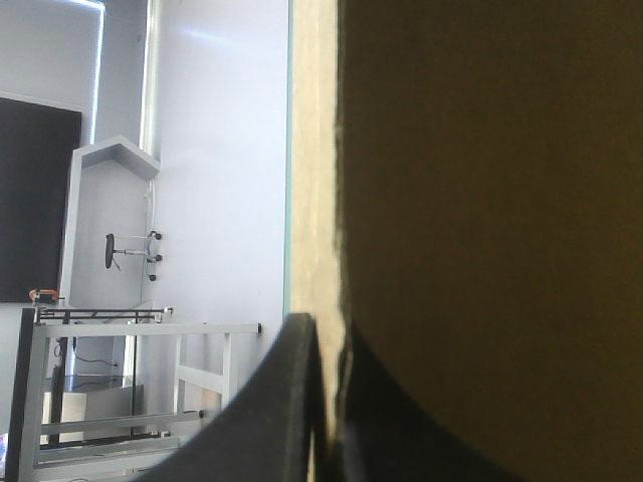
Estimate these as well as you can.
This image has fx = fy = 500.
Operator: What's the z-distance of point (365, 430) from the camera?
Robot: About 7.0 centimetres
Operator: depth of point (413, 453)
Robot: About 6.4 centimetres
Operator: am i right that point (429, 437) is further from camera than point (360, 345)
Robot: No
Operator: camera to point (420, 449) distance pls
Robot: About 6.5 centimetres
